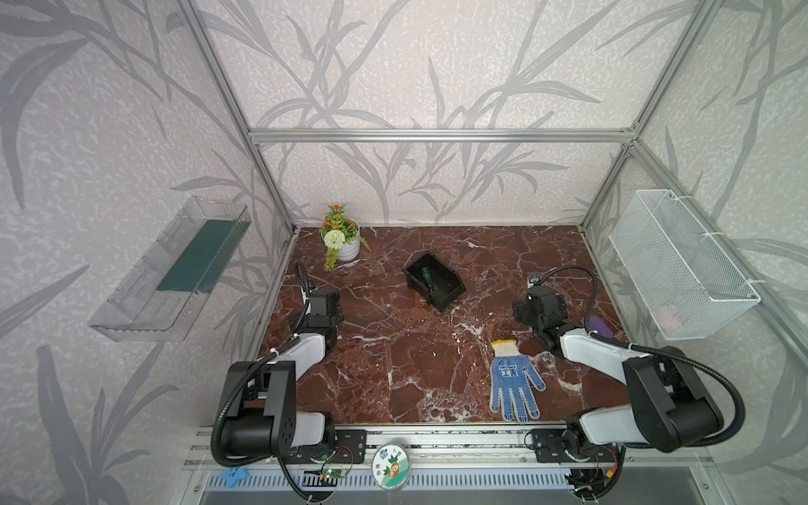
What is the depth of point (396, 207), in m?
1.215
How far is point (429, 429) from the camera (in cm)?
79.4
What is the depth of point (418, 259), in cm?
104.8
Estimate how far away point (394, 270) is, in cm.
110.2
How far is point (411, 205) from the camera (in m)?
1.210
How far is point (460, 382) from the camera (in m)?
0.857
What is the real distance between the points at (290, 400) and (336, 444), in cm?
39.6
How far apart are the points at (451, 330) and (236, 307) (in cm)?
65.5
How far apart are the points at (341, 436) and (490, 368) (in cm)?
42.2
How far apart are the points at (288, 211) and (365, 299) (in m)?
0.492
